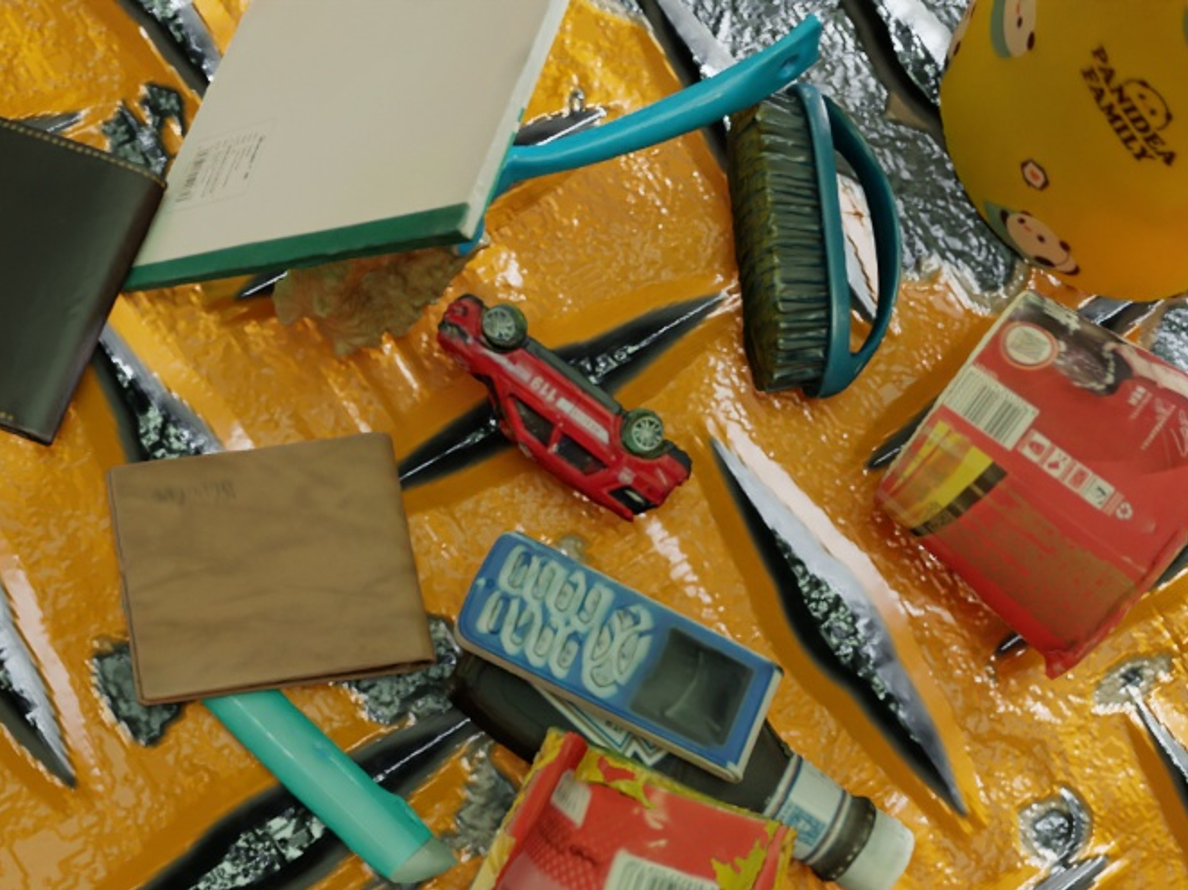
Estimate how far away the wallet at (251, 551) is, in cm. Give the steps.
Opposite edges: (120, 586), (412, 549)
Real span across the view ≈ 11.6 cm
Span in the image = √((412 − 120)² + (586 − 549)²) = 294 px
Focal length ≈ 1650 px
Distance = focal length × real span / span in the image = 1650 × 11.6 / 294 = 65.1 cm
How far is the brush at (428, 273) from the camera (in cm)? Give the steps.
Opposite edges: (285, 319), (819, 21)
Real span across the view ≈ 24.7 cm
Span in the image = √((819 − 285)² + (319 − 21)²) = 612 px
Distance = focal length × real span / span in the image = 1650 × 24.7 / 612 = 66.6 cm
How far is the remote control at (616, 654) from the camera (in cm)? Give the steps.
Opposite edges: (472, 579), (762, 725)
Real span across the view ≈ 12.4 cm
Span in the image = √((762 − 472)² + (725 − 579)²) = 325 px
Distance = focal length × real span / span in the image = 1650 × 12.4 / 325 = 63.0 cm
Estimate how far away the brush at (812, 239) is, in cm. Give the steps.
Opposite edges: (800, 82), (832, 396)
Real span across the view ≈ 13.8 cm
Span in the image = √((832 − 800)² + (396 − 82)²) = 316 px
Distance = focal length × real span / span in the image = 1650 × 13.8 / 316 = 72.1 cm
